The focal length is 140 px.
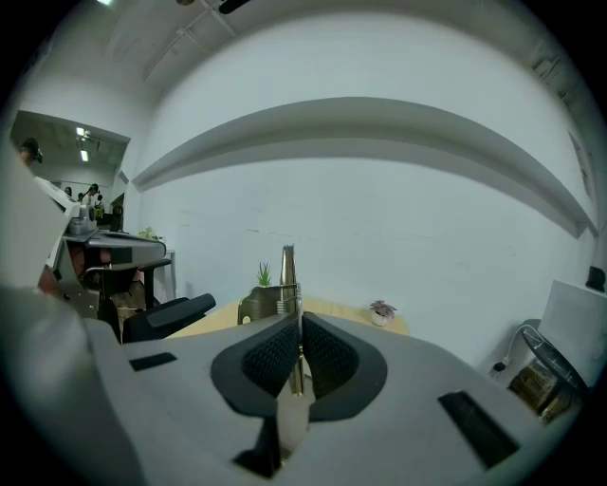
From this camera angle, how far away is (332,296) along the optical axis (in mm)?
555

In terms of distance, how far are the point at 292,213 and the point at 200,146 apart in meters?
0.811

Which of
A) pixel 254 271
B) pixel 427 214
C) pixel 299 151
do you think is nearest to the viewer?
pixel 427 214

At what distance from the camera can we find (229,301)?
29.20 inches

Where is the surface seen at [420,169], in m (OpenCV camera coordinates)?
(0.455, -0.279, 0.424)

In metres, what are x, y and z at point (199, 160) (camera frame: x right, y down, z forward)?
(-0.733, -0.575, 0.807)

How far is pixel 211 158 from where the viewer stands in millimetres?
760

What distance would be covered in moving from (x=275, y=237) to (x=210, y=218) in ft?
1.549

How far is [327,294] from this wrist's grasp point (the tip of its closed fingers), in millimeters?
496

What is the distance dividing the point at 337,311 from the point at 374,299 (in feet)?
0.511

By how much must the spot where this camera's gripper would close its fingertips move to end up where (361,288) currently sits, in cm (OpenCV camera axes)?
(23.6, 12.7, 41.1)

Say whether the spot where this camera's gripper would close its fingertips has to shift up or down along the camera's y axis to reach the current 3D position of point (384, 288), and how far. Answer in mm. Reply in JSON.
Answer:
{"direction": "down", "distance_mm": 124}

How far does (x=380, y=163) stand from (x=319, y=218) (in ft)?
1.081

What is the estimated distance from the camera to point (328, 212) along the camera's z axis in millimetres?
548

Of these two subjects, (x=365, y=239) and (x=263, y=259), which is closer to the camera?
(x=365, y=239)

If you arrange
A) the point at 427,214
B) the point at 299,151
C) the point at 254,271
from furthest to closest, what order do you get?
1. the point at 254,271
2. the point at 299,151
3. the point at 427,214

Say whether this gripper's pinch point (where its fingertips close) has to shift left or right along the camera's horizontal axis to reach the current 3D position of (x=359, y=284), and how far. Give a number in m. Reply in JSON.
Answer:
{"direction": "right", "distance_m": 0.228}

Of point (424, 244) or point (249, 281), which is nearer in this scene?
point (424, 244)

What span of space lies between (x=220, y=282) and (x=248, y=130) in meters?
0.844

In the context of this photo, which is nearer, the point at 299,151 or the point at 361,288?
the point at 361,288

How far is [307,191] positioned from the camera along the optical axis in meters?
0.571

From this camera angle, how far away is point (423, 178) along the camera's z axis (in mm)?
424

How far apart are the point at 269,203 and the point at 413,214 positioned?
23.38 inches

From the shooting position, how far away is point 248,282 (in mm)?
685

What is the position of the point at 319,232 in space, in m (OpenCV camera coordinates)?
(0.065, -0.038, 0.562)

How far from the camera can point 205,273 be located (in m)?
0.802

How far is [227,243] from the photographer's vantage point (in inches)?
28.47
